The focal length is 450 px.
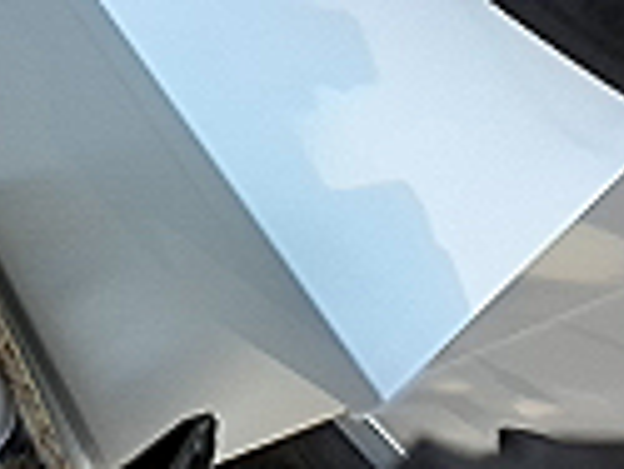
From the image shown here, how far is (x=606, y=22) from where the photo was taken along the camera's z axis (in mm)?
324

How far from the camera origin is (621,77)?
1.115ft

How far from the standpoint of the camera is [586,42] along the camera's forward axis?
0.335 metres

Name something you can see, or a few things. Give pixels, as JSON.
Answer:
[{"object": "glossy white panel", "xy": [391, 187]}]

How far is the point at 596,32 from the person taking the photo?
1.078 feet

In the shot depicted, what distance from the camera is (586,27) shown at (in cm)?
32.9
